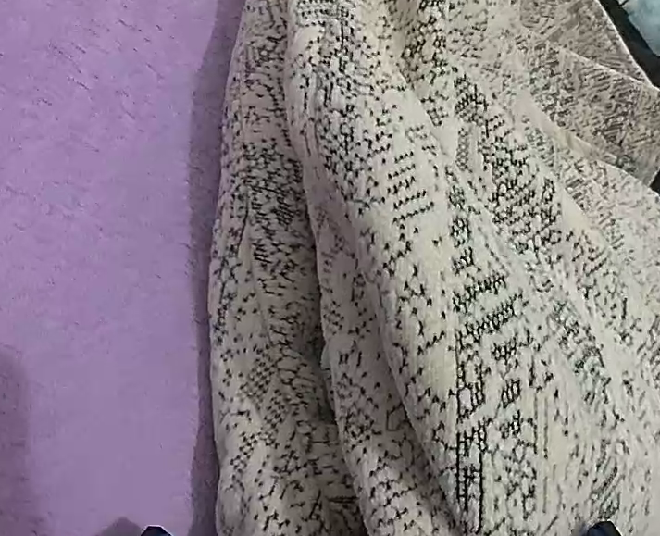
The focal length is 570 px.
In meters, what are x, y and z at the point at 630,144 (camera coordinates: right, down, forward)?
(0.181, -0.085, 0.318)

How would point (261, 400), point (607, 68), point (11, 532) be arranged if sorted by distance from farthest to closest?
point (607, 68), point (261, 400), point (11, 532)

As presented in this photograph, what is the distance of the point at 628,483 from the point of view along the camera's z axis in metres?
0.125

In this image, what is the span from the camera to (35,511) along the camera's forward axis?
10.8cm

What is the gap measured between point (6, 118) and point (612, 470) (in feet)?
0.596

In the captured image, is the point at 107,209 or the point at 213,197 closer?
the point at 107,209

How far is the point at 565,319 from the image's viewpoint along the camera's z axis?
0.133 m

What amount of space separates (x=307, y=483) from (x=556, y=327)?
68mm

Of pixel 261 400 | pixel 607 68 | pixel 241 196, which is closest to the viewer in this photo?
pixel 261 400

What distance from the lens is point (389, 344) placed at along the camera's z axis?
0.113 meters

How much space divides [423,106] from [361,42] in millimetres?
25

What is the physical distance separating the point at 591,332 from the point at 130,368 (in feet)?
0.394

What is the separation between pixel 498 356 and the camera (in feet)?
0.362

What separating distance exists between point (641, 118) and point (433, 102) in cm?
22.8

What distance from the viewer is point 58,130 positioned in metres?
0.149

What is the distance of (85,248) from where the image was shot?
0.143m

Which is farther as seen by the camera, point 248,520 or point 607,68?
point 607,68

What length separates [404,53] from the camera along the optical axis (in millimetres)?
160

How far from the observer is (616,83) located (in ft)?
1.008

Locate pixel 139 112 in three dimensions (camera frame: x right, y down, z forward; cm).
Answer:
(-6.0, -5.1, 17.2)

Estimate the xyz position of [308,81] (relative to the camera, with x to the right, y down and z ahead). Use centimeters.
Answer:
(-0.6, -4.8, 14.4)

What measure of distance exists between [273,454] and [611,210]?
0.786 feet

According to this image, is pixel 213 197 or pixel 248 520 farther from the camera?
pixel 213 197
